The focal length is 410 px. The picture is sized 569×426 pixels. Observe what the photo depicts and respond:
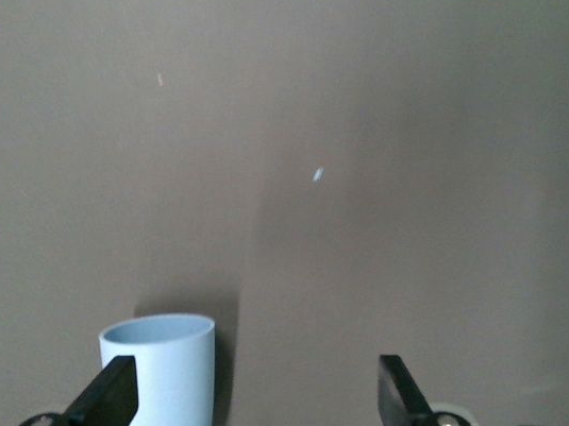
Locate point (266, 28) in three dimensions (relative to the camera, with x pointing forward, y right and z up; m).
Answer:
(0.377, -0.017, 0.168)

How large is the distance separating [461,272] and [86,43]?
386mm

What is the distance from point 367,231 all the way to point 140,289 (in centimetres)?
19.8

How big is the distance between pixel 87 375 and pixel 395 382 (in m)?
0.281

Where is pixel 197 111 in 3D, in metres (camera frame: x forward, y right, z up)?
(0.359, -0.076, 0.089)

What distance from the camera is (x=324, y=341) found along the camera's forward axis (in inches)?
13.57

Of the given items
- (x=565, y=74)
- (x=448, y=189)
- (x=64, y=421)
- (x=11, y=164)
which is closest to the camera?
(x=64, y=421)

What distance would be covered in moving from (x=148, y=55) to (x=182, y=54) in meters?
0.029

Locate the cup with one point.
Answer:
[164,393]

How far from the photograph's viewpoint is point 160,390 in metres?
0.254

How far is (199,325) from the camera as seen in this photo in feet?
1.028

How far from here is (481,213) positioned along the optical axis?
37.8cm

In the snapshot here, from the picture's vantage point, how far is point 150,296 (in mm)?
333

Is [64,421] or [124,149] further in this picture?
[124,149]

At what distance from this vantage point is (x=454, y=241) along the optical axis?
0.371 m

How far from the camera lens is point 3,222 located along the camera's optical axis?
0.327 meters

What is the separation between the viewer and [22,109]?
1.118ft

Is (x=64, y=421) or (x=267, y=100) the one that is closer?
(x=64, y=421)
